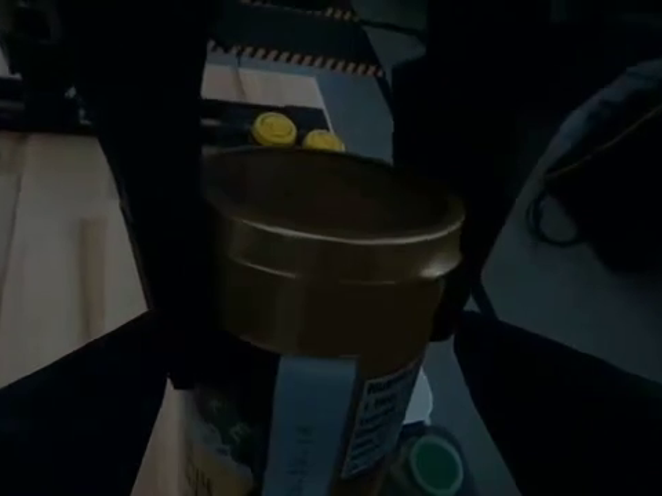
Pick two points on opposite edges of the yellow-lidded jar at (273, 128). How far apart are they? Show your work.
True span: about 5.2 cm
Endpoints: (253, 127), (295, 130)
Span in the image = sqrt((295 - 253)^2 + (130 - 127)^2) = 42 px
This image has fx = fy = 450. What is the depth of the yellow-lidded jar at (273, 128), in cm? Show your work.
Distance from the camera = focal length * true span / span in the image = 450 * 5.2 / 42 = 55.7 cm
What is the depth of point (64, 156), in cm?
54.6
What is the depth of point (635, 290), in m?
2.102
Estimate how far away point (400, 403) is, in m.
0.096
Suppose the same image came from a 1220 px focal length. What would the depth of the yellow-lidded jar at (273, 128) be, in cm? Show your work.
Distance from the camera = focal length * true span / span in the image = 1220 * 5.2 / 42 = 151.0 cm
